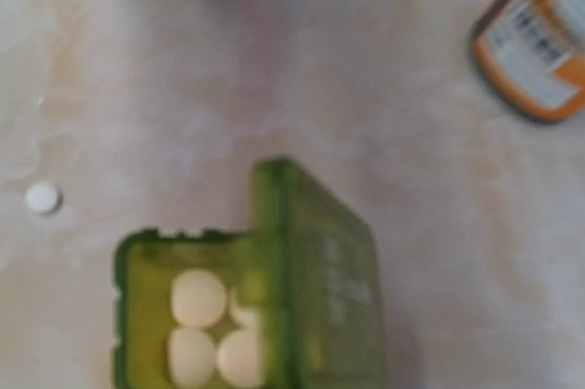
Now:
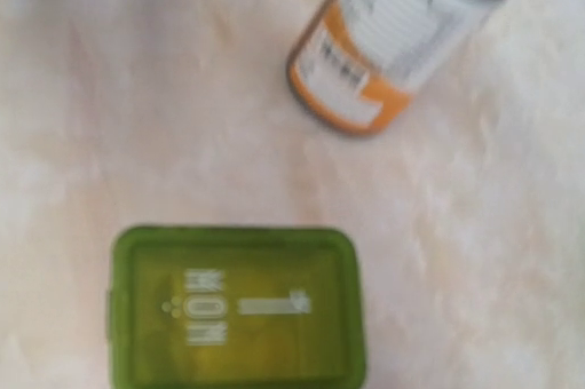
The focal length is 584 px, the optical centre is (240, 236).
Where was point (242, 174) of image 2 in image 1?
[421, 148]
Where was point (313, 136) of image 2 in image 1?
[496, 117]
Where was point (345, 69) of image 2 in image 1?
[543, 43]
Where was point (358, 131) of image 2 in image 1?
[546, 115]
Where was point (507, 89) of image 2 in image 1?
out of view
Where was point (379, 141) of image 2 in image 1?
[563, 131]
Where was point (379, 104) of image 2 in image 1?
[574, 86]
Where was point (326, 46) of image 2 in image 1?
[524, 16]
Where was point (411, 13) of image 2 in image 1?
out of view
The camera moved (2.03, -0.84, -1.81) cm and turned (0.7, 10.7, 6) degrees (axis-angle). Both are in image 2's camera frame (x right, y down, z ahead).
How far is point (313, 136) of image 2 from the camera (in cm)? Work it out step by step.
Match in image 1: (496, 117)
Lens distortion: too large to triangulate
Depth by eye ≈ 23.4 cm
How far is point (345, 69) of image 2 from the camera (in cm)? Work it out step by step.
Match in image 1: (543, 43)
Lens distortion: too large to triangulate
Depth by eye ≈ 21.0 cm
